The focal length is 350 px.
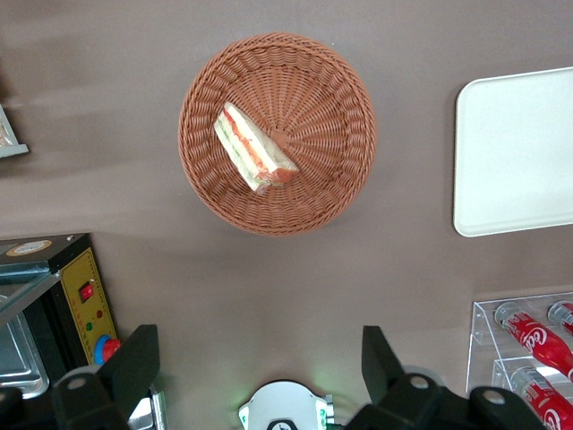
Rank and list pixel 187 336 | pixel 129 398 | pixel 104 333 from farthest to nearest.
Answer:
pixel 187 336 > pixel 104 333 > pixel 129 398

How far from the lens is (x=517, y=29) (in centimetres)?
52.3

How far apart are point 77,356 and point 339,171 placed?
20.46 inches

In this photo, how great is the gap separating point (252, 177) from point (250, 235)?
7.08 inches

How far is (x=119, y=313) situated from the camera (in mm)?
665

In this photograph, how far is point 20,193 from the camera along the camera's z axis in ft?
1.926

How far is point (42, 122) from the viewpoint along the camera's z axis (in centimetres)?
55.1

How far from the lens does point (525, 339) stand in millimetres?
621

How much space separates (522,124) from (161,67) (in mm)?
585

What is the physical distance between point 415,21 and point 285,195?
33.1 centimetres

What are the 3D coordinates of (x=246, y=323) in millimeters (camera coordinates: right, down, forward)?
(-83, 204, 679)

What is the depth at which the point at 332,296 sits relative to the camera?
66.4cm

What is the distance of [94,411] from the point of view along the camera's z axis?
0.087 meters

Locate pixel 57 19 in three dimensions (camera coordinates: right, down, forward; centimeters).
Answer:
(-33.8, -29.3, 50.6)

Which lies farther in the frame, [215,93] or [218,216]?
[218,216]

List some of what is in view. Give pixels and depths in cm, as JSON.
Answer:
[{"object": "cream tray", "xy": [519, 152], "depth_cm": 58.1}, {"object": "round reddish-brown wicker basket", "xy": [323, 117], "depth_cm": 54.4}, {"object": "sandwich", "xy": [252, 147], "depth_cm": 47.3}]

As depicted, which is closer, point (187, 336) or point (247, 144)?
point (247, 144)

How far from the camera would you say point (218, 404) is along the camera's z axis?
2.437ft
